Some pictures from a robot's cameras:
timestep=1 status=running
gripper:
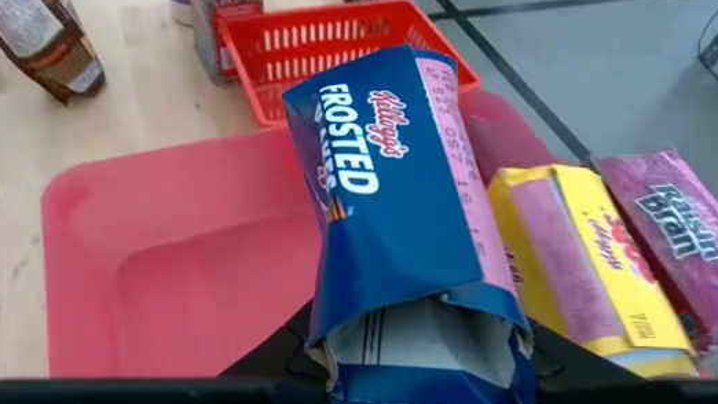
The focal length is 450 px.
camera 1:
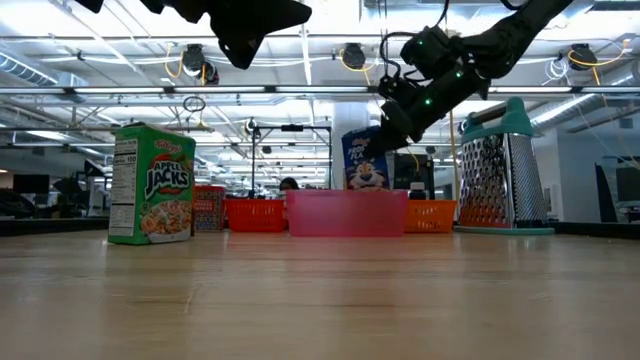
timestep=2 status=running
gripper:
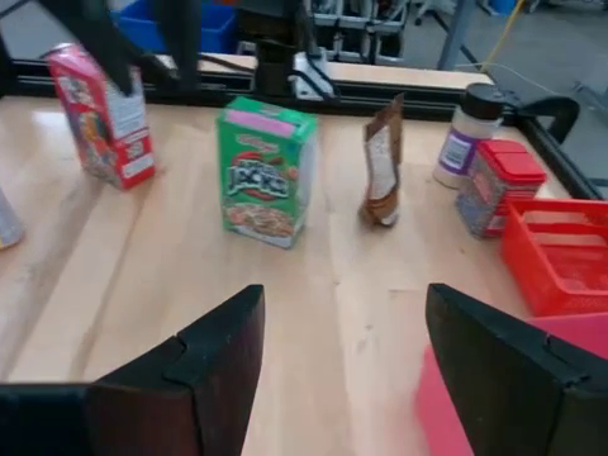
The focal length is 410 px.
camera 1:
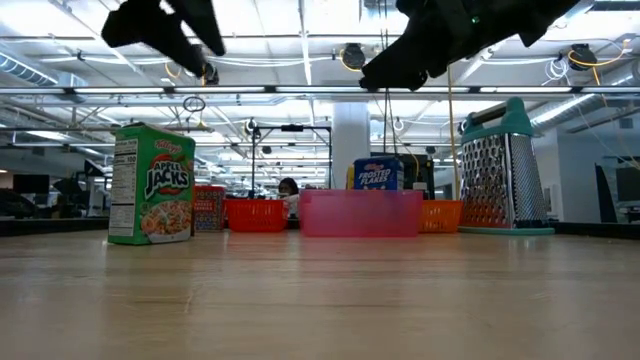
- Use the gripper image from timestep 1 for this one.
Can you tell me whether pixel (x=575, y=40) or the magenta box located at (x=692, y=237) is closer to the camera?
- the magenta box located at (x=692, y=237)
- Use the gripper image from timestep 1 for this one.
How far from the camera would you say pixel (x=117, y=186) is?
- roughly 21.2cm
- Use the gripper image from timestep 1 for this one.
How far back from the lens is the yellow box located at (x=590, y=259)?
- roughly 12.5cm
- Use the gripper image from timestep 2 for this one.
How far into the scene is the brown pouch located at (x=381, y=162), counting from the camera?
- roughly 37.2cm
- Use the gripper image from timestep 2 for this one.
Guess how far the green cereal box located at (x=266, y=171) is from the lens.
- roughly 33.7cm
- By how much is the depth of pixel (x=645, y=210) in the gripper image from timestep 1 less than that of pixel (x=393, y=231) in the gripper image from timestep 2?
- 27.4cm
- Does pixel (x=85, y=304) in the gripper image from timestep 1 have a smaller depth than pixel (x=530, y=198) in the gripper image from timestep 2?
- yes
